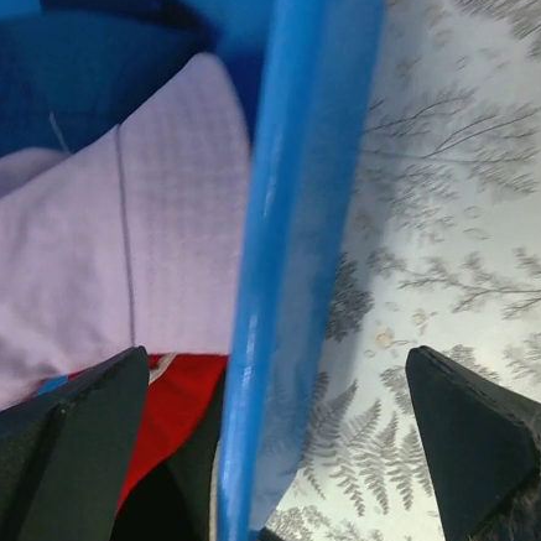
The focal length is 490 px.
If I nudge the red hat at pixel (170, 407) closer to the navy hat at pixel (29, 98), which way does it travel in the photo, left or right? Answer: left
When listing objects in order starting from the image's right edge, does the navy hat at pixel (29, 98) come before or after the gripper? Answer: after
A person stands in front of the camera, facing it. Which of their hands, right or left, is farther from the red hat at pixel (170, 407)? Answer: left
